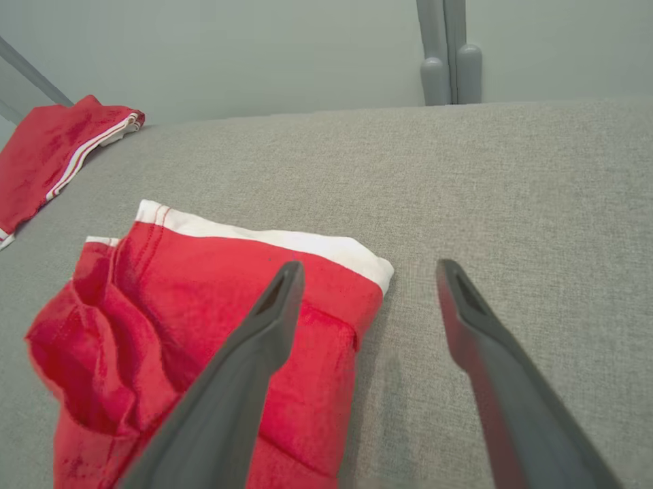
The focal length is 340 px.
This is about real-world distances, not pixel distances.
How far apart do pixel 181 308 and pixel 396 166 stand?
0.594 feet

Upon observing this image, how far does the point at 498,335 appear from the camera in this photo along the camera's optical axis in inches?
2.88

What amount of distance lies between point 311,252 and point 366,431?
3.87 inches

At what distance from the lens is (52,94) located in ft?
2.964

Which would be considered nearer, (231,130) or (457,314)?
(457,314)

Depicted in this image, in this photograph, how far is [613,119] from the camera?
0.221m

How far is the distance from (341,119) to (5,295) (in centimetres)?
39.2

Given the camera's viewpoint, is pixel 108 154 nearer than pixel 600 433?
No

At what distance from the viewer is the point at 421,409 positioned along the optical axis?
164mm

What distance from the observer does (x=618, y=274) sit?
0.530 feet

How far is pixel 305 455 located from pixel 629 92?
67.3 cm

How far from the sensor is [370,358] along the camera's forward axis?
186 mm

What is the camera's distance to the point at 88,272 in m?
0.195

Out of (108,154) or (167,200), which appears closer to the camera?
(167,200)

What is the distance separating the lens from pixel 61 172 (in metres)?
0.450

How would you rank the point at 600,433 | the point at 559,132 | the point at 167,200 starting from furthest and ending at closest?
the point at 167,200 > the point at 559,132 > the point at 600,433

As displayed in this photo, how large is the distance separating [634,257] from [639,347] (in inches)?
2.00

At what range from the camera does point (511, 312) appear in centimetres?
17.1

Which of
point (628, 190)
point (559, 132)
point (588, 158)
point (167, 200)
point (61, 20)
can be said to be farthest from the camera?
point (61, 20)

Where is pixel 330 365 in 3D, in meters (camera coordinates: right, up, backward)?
(0.002, -0.057, -0.156)

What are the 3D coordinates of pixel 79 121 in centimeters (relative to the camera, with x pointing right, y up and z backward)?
(-33.0, 16.5, -46.2)

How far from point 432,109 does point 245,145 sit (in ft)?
0.631

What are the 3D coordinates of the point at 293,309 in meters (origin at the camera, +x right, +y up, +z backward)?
(-0.009, -0.018, -0.093)
